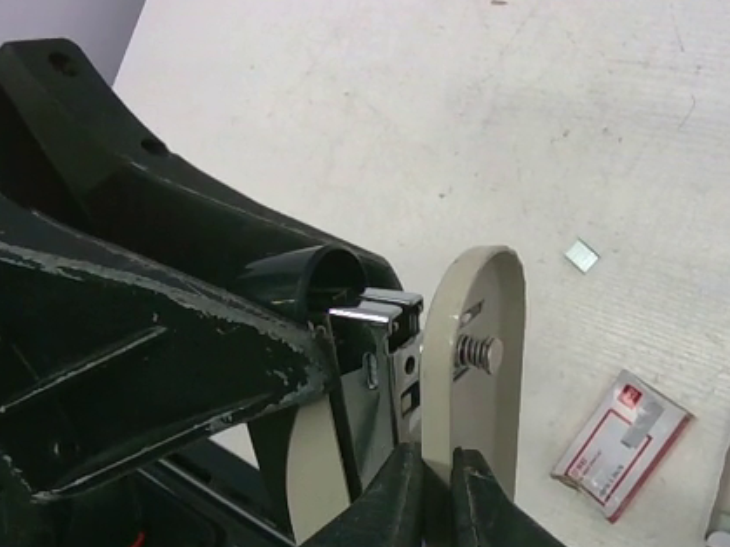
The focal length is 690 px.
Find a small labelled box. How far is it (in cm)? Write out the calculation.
Pixel: (638, 422)
Edges: (587, 491), (657, 393)
Span in pixels = sqrt((657 - 587)^2 + (491 - 393)^2) = 120 px
Real span: about 6.0 cm
Depth = focal length * real span / span in pixels = 690 * 6.0 / 120 = 34.5 cm
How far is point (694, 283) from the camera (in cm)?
34.8
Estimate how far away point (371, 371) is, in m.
0.149
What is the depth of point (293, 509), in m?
0.162
